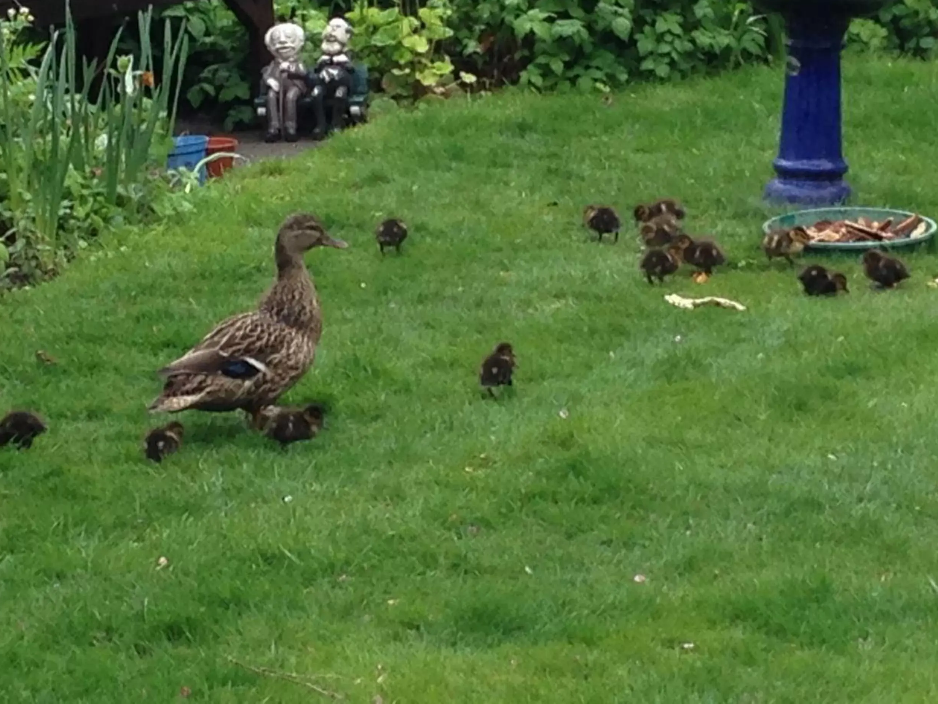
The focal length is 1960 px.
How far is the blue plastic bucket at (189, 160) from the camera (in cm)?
1020.3
